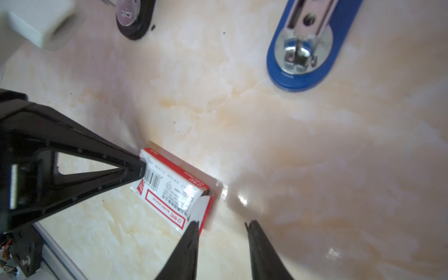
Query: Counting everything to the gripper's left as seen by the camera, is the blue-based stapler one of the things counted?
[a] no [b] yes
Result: a
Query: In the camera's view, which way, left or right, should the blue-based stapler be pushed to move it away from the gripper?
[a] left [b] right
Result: b
